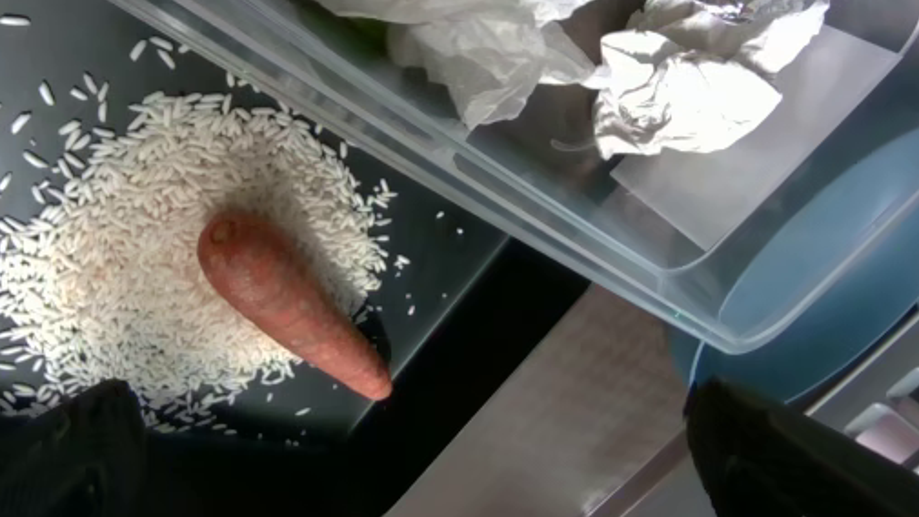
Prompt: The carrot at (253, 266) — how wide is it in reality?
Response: About 0.9 inches.

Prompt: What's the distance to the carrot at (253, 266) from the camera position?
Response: About 7.1 inches.

